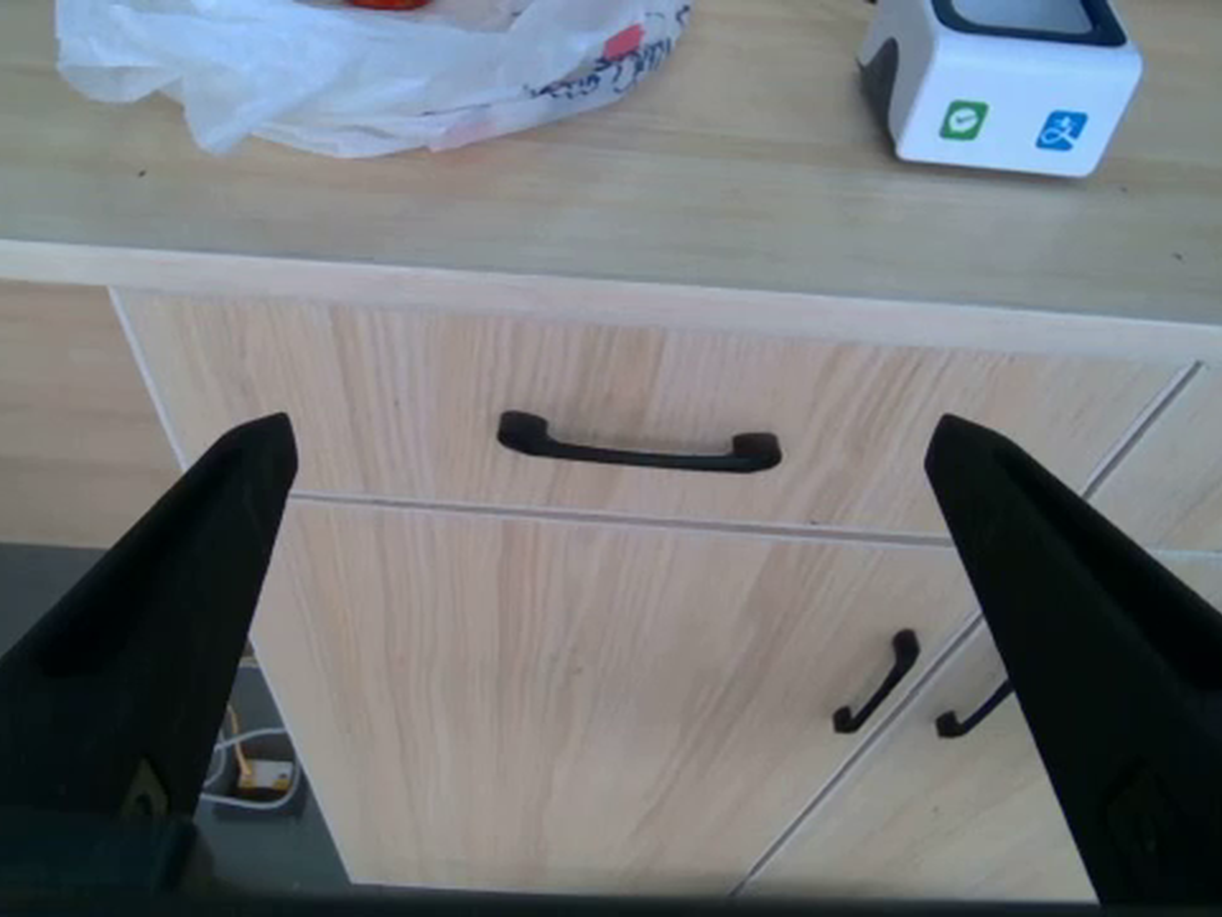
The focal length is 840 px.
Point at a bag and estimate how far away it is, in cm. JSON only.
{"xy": [344, 80], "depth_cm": 31.4}
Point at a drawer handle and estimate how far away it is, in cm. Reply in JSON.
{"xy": [520, 434], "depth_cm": 39.1}
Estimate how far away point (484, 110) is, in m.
0.37
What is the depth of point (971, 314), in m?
0.34
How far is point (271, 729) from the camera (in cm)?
118.6
